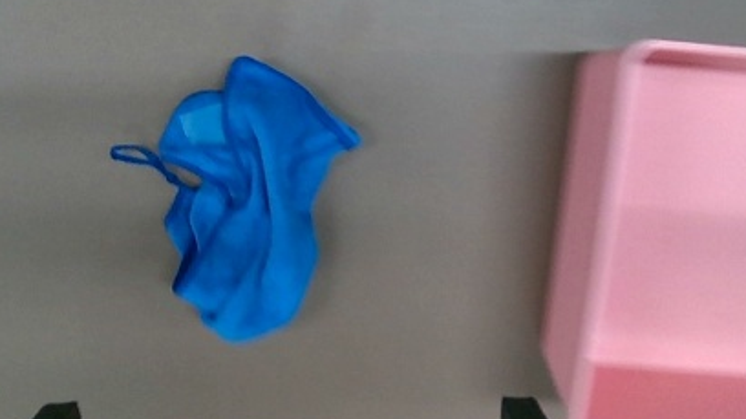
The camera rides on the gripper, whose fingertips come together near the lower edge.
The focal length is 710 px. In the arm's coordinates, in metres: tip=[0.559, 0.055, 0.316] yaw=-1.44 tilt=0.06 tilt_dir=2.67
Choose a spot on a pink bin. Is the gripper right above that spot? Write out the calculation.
Pink bin: at (730, 326)
Going straight down, the gripper lands at: (334, 165)
Gap right in the picture ≈ 0.276 m
Gap up in the picture ≈ -0.116 m
Picture right, in the arm's axes = (cos(yaw), sin(yaw)) = (cos(-1.44), sin(-1.44)) = (0.130, -0.991)
Picture up, in the arm's axes = (-sin(yaw), cos(yaw)) = (0.991, 0.130)
Move = gap right * picture right + gap up * picture up = 0.276 * (0.130, -0.991) + (-0.116) * (0.991, 0.130) = (-0.079, -0.289) m
New position = tip + move = (0.559, 0.055) + (-0.079, -0.289) = (0.480, -0.234) m
Length of the move = sqrt((-0.079)^2 + (-0.289)^2) = 0.300 m
Lined up (within 0.02 m)? 0.300 >= 0.02, so no
